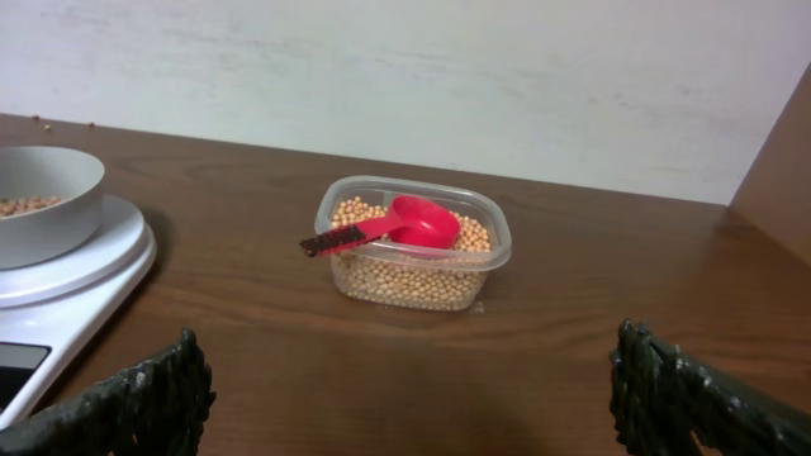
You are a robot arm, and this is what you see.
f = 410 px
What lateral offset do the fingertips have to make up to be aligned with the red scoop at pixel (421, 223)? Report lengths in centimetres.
Centering the tool tip on the red scoop at pixel (421, 223) calls for a sideways translation of 1.5 centimetres right.
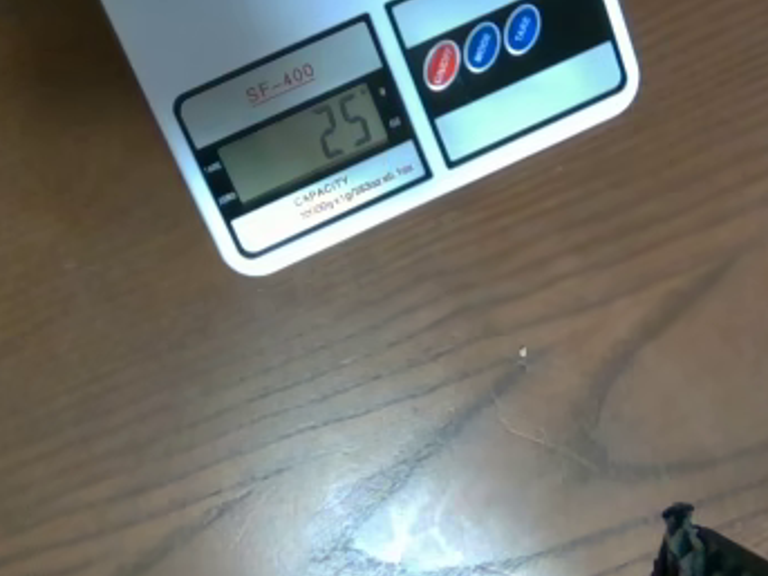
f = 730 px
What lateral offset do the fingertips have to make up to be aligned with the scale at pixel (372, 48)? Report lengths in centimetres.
Centering the tool tip on the scale at pixel (372, 48) calls for a sideways translation of 1.7 centimetres right.
